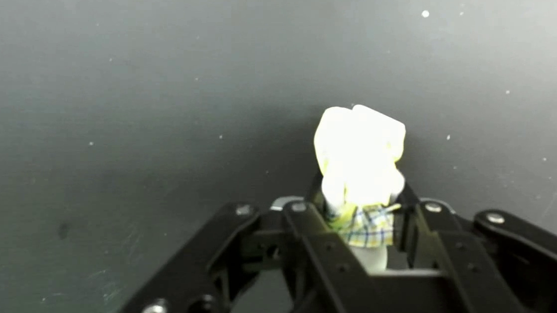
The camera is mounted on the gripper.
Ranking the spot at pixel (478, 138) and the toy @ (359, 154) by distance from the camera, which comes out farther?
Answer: The spot at pixel (478, 138) is further away.
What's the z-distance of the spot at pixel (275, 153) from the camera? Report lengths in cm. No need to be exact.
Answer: Close to 19 centimetres.
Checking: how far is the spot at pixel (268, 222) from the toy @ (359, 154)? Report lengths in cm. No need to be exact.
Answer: About 5 centimetres.
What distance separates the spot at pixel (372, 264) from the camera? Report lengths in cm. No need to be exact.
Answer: Its depth is about 16 centimetres.
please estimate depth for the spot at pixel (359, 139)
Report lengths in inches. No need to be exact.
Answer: About 6 inches from the camera.
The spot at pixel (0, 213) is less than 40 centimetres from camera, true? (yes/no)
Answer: Yes.
